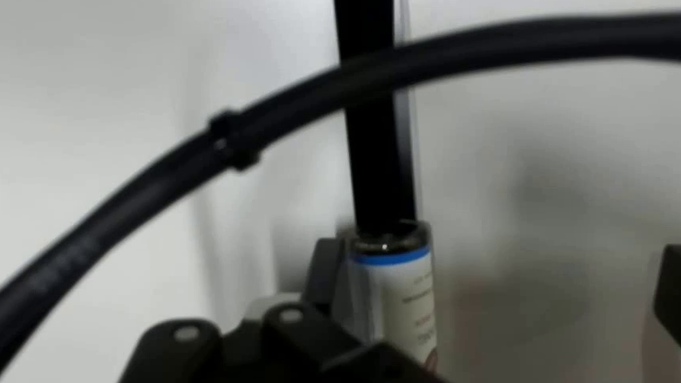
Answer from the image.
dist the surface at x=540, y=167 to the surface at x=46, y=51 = 5.9 in.
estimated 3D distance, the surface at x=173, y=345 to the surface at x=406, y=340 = 3.3 in.
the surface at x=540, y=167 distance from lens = 6.6 in.
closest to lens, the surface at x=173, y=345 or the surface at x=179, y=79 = The surface at x=173, y=345.
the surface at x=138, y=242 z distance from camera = 7.6 in.
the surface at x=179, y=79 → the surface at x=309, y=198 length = 2.0 in.
